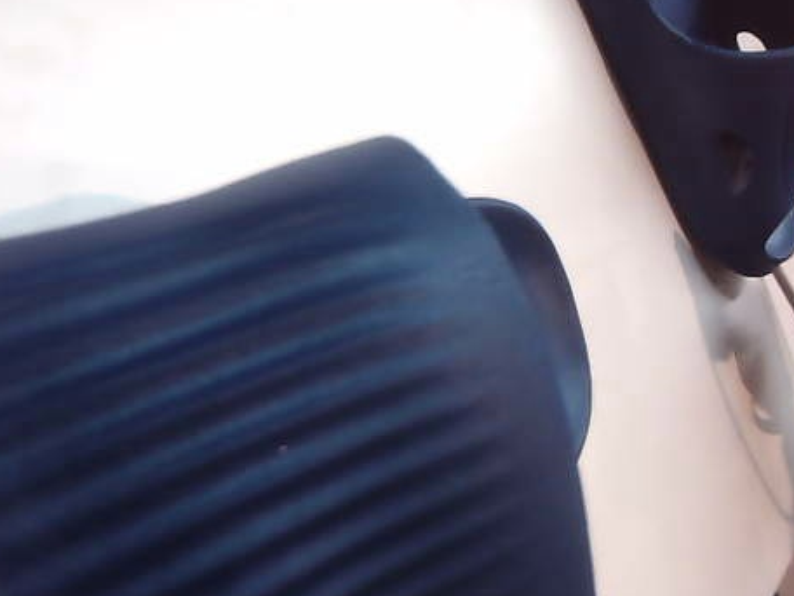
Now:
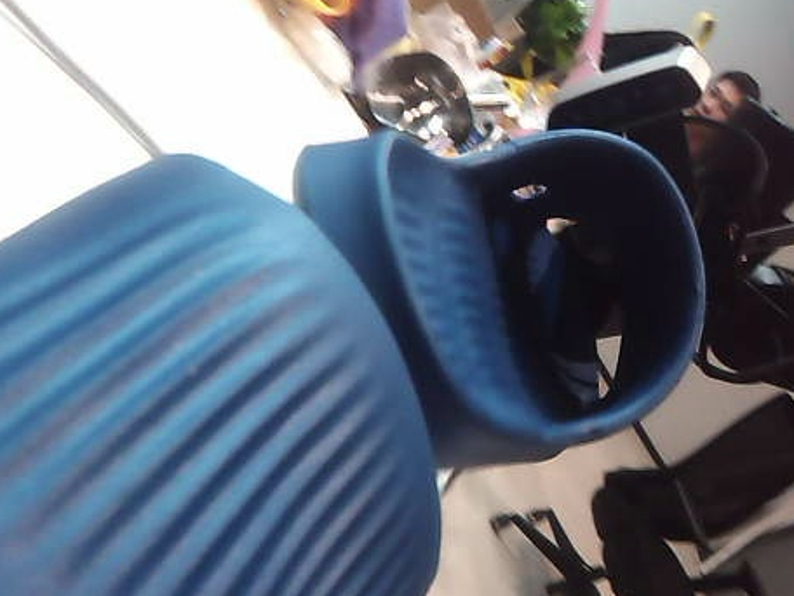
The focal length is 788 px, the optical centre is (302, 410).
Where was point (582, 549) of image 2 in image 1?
out of view
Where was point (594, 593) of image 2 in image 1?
out of view
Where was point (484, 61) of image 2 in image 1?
out of view
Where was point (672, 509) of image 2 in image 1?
out of view
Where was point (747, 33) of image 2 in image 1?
out of view
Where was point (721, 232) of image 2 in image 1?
out of view
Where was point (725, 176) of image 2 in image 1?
out of view
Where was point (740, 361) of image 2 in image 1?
out of view
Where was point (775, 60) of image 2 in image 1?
out of view
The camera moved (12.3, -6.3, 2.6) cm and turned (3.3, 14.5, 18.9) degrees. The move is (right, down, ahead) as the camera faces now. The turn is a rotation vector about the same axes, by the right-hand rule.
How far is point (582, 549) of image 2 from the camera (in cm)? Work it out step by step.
Same point in image 1: out of view, so can't triangulate
Depth by eye ≈ 403.2 cm
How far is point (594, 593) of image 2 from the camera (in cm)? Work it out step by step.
Same point in image 1: out of view, so can't triangulate
Depth by eye ≈ 364.6 cm
